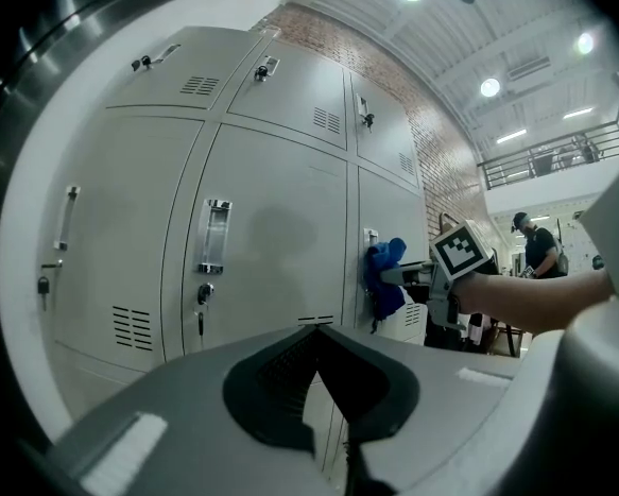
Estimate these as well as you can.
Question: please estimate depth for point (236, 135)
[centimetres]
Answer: 23.5

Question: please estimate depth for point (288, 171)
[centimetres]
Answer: 26.8

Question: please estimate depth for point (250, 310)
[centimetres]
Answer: 22.1

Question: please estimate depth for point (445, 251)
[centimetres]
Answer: 18.2

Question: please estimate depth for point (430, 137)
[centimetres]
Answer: 198.6

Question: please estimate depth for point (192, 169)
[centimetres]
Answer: 20.5

